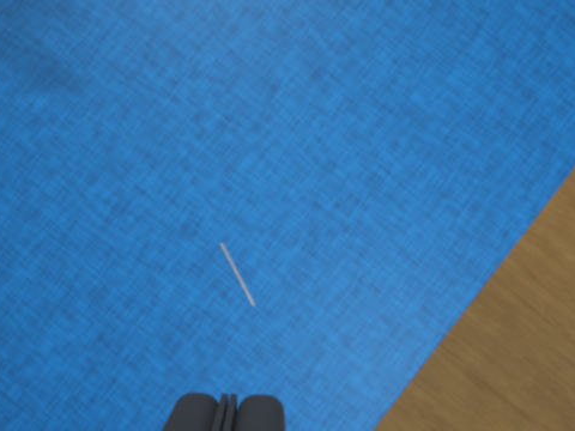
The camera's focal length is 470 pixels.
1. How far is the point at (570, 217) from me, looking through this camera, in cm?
around 134.9 centimeters
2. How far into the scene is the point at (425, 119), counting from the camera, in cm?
around 43.8 centimeters
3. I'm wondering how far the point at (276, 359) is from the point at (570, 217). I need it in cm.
around 123.5 centimeters
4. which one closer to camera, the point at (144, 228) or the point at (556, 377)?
the point at (144, 228)
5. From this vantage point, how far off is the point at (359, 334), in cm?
around 42.8 centimeters
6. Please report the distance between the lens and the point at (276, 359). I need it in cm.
around 42.4 centimeters
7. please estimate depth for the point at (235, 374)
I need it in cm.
around 42.2 centimeters
